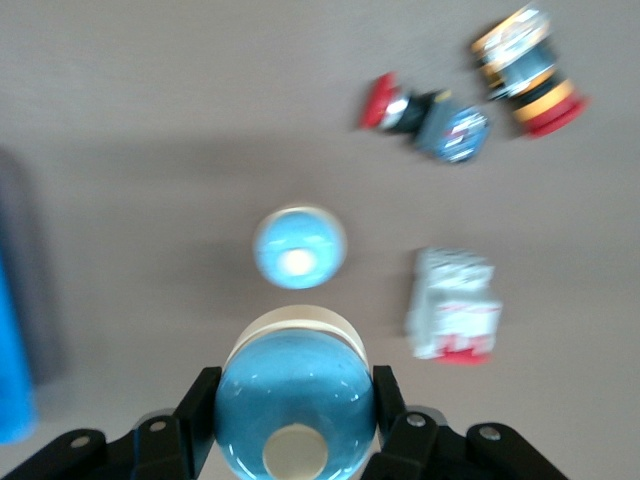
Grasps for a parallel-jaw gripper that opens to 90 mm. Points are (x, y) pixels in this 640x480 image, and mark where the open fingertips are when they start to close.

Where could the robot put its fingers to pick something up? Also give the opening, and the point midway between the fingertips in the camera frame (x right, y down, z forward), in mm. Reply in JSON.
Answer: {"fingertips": [[403, 157], [441, 75]], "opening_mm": 60, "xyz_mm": [70, -87, 270]}

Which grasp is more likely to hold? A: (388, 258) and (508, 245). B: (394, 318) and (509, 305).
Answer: B

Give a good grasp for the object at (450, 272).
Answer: [[396, 332], [509, 283]]

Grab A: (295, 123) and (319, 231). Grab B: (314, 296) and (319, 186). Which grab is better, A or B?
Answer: B

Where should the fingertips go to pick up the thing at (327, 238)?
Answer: [[250, 234], [351, 253]]

